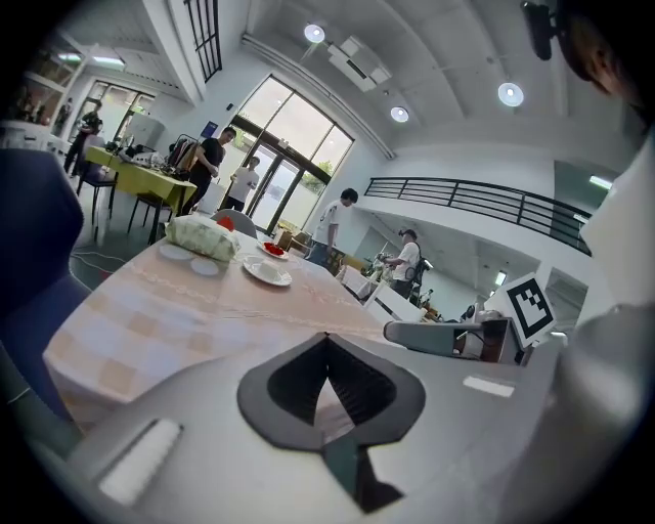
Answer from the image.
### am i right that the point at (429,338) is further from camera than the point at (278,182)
No.

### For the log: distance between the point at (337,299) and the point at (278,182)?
The segment joining the point at (337,299) and the point at (278,182) has a length of 4.60 m.

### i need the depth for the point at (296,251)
Along the camera's viewing axis, the point at (296,251) is 3.84 m out.

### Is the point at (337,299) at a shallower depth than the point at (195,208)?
Yes.

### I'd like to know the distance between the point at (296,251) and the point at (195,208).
Taking depth into account, the point at (296,251) and the point at (195,208) are 2.60 m apart.

